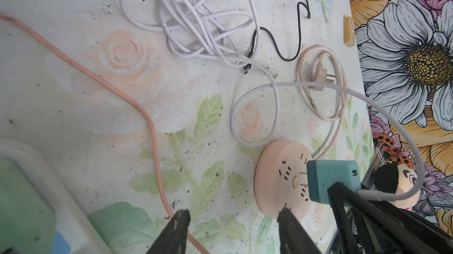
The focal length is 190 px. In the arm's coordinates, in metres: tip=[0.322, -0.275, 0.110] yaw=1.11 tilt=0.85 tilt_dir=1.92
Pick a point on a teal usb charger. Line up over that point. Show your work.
Teal usb charger: at (332, 180)
Going straight down, the gripper lands at: (164, 184)
Error right in the picture ≈ 0.135 m
Error up in the picture ≈ -0.002 m
Picture right, in the arm's axes = (cos(yaw), sin(yaw)) = (cos(1.11), sin(1.11)) = (0.445, 0.896)
Picture up, in the arm's axes = (-sin(yaw), cos(yaw)) = (-0.896, 0.445)
Move = error right · picture right + error up · picture up = 0.135 · (0.445, 0.896) + (-0.002) · (-0.896, 0.445) = (0.062, 0.120) m
Target = tip + move = (0.322, -0.275) + (0.062, 0.120) = (0.384, -0.155) m
Length of the move = √(0.062² + 0.120²) = 0.135 m
Lined up before moving (within 0.02 m)? 0.135 ≥ 0.02, so no
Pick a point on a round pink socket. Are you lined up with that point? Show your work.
Round pink socket: at (277, 185)
Going straight down, the gripper lands at: (164, 184)
Error right in the picture ≈ 0.126 m
Error up in the picture ≈ -0.016 m
Picture right, in the arm's axes = (cos(yaw), sin(yaw)) = (cos(1.11), sin(1.11)) = (0.445, 0.896)
Picture up, in the arm's axes = (-sin(yaw), cos(yaw)) = (-0.896, 0.445)
Move = error right · picture right + error up · picture up = 0.126 · (0.445, 0.896) + (-0.016) · (-0.896, 0.445) = (0.070, 0.106) m
Target = tip + move = (0.322, -0.275) + (0.070, 0.106) = (0.392, -0.169) m
Length of the move = √(0.070² + 0.106²) = 0.127 m
Lined up (within 0.02 m)? 0.127 ≥ 0.02, so no
